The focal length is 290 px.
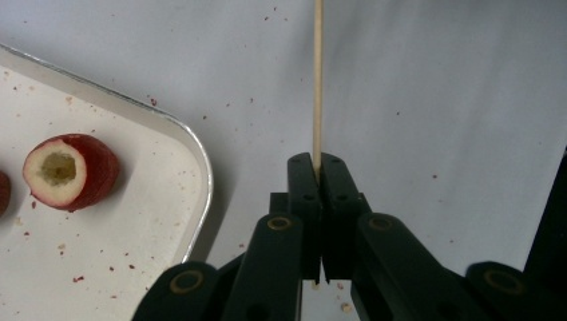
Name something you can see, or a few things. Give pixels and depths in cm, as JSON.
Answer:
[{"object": "tray", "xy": [194, 143], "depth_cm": 11.6}]

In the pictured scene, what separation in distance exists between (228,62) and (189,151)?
0.045m

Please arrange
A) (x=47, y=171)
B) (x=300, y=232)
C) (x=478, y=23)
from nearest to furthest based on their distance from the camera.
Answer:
(x=300, y=232)
(x=47, y=171)
(x=478, y=23)

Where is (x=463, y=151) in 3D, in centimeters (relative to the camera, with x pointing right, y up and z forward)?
(8.2, 0.4, 13.2)

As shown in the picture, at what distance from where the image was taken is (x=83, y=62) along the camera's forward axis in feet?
0.447

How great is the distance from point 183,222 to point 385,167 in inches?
3.72

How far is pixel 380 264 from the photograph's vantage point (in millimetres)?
57

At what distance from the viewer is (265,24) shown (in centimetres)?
13.6

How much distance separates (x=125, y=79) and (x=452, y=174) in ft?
0.518

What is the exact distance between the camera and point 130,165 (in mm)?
131

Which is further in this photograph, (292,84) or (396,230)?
(292,84)

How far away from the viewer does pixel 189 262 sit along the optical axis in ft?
0.203

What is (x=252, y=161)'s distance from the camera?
0.133 meters

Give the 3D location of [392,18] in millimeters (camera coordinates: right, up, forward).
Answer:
(51, 67, 135)

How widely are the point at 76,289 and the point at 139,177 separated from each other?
57mm

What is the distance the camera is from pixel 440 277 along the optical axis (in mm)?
52

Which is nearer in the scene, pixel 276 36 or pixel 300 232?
pixel 300 232

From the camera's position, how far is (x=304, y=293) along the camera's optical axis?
5.11 inches
